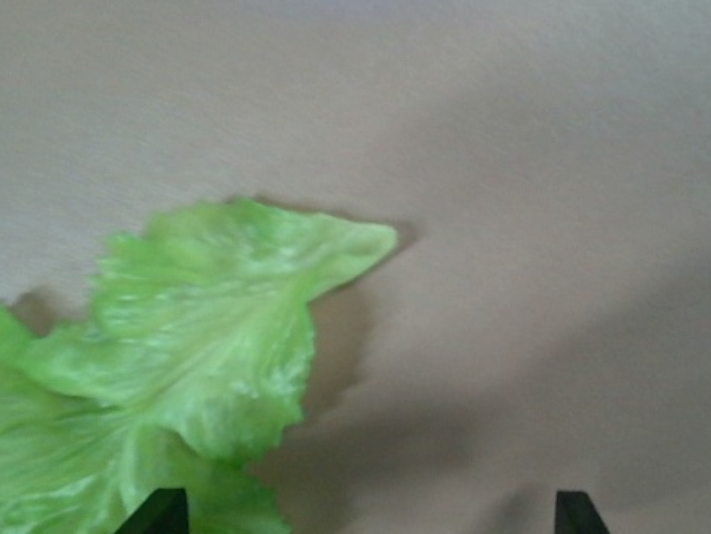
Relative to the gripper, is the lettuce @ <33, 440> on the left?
yes
